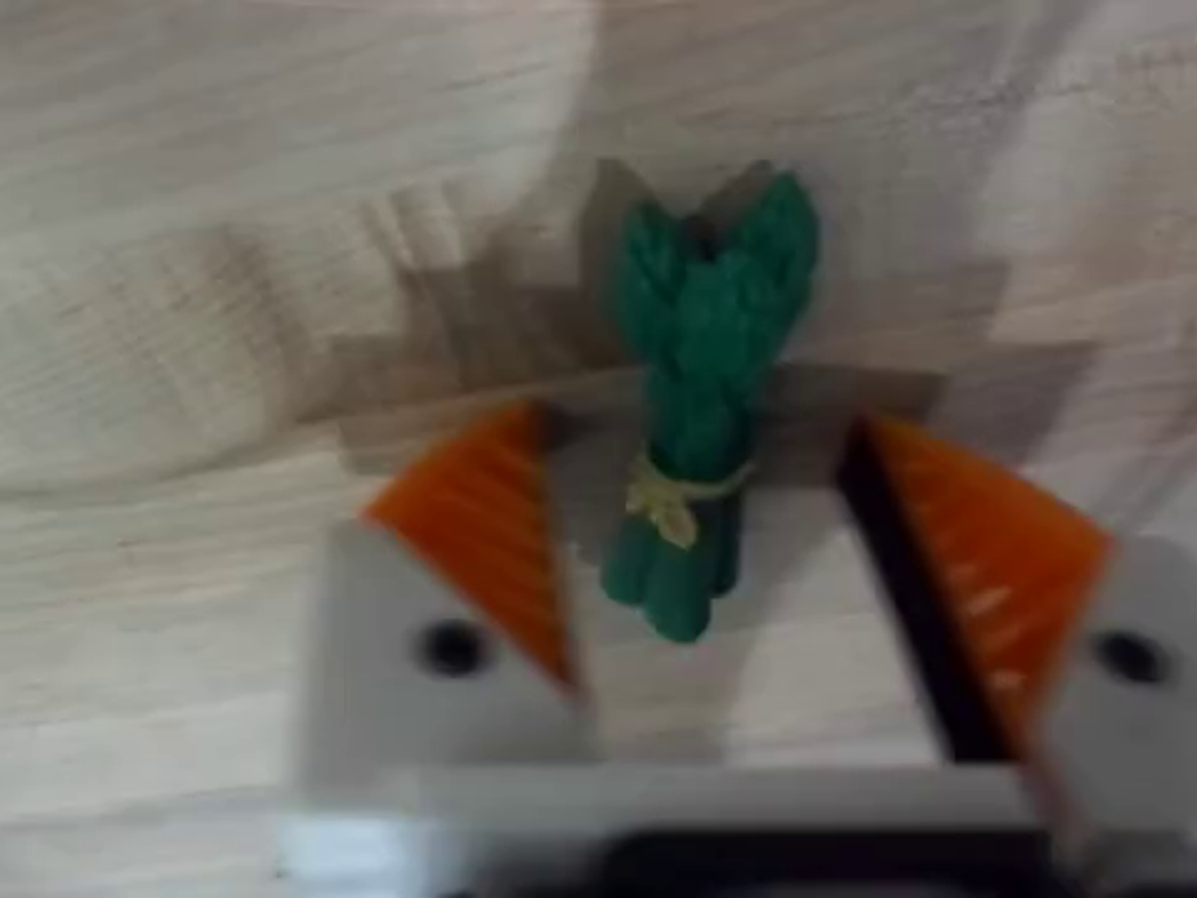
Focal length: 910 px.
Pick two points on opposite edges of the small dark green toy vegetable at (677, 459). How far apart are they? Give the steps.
Physical span: about 8.3 cm
Opposite edges: (646, 618), (726, 217)
Apparent span = sqrt((726 - 646)^2 + (618 - 217)^2) = 409 px
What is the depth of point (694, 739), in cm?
23.6
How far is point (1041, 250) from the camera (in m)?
0.17
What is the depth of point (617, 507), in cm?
20.4
